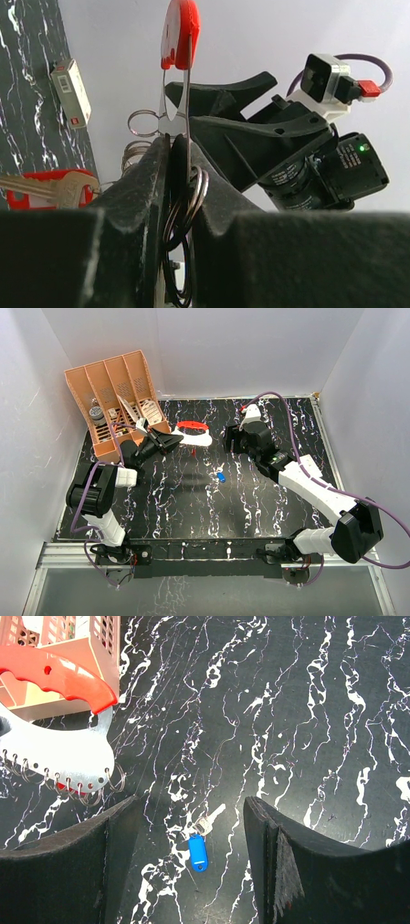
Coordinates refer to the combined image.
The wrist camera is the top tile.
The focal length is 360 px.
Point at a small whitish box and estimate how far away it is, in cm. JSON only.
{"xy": [71, 92], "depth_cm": 62.3}
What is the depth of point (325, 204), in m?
0.376
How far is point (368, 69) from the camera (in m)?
0.792
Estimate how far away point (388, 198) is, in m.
0.852
